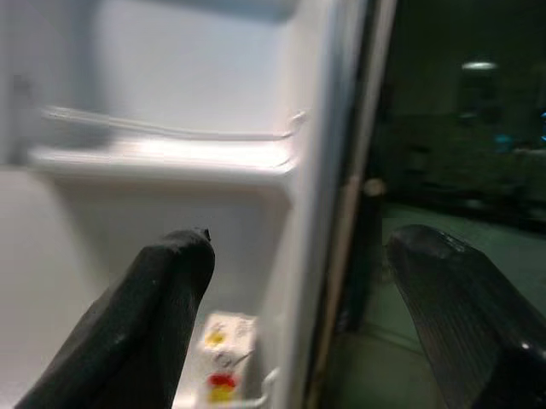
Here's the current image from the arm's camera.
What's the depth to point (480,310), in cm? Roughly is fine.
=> 6 centimetres, roughly.
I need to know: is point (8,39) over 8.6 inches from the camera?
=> No.
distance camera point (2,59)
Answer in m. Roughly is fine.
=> Looks like 0.15 metres.
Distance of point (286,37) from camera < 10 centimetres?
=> No.
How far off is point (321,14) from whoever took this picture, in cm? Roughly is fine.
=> Somewhere near 20 centimetres.
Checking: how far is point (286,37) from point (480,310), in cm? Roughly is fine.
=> Roughly 18 centimetres.
